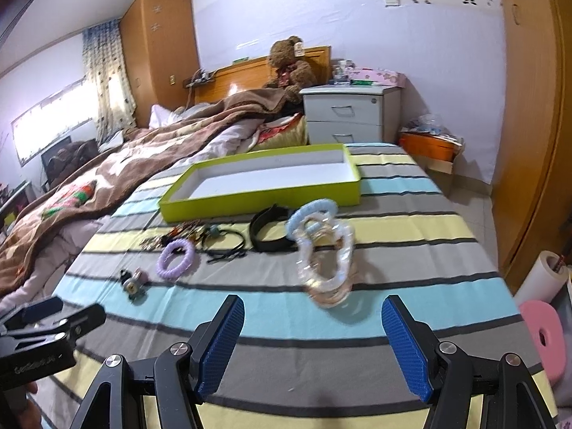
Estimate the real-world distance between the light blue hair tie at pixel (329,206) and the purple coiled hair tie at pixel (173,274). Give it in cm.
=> 17.3
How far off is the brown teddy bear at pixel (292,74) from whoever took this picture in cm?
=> 109.2
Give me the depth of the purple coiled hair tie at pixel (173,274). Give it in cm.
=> 22.3
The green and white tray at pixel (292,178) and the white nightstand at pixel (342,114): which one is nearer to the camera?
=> green and white tray
